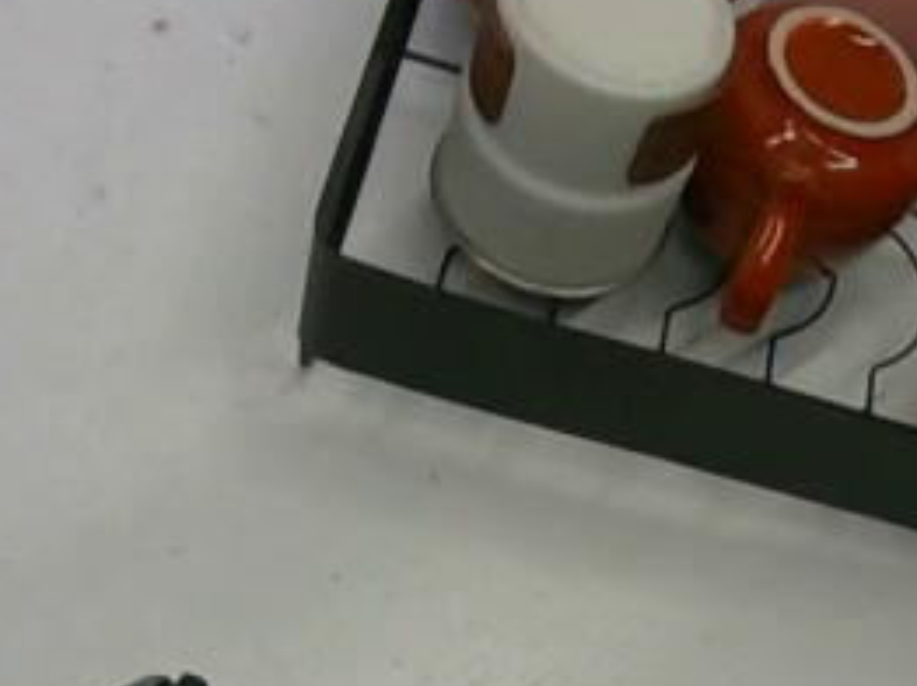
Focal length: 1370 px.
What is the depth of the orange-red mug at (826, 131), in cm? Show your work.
Actual size ≈ 9.5 cm
Endpoints: (772, 305), (862, 17)
Size in the image = √((862 − 772)² + (305 − 17)²) = 302 px
Distance = focal length × actual size / size in the image = 1370 × 9.5 / 302 = 43.1 cm
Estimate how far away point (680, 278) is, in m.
0.45
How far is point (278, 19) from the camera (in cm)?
46.2
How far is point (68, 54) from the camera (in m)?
0.43
